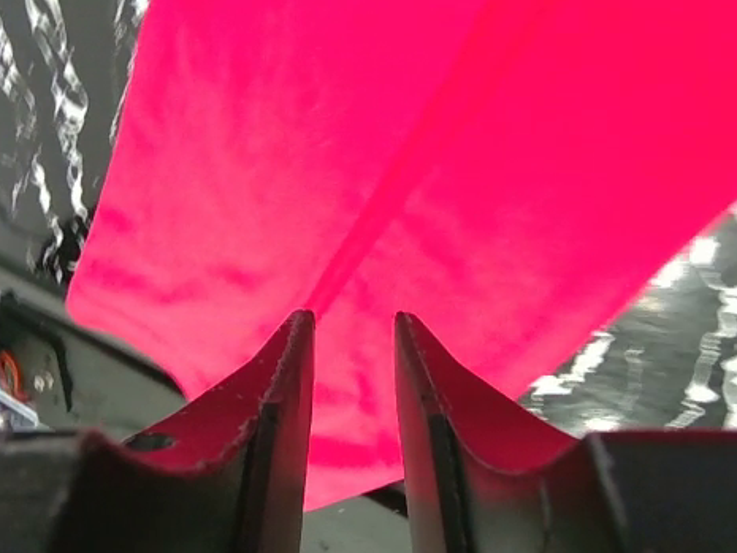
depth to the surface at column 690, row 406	23.5 cm
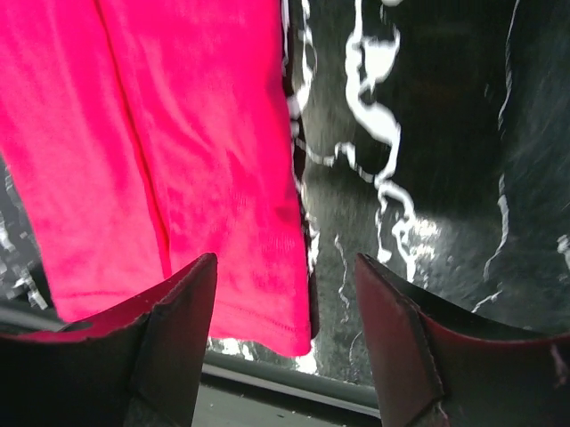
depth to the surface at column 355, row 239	19.2 cm
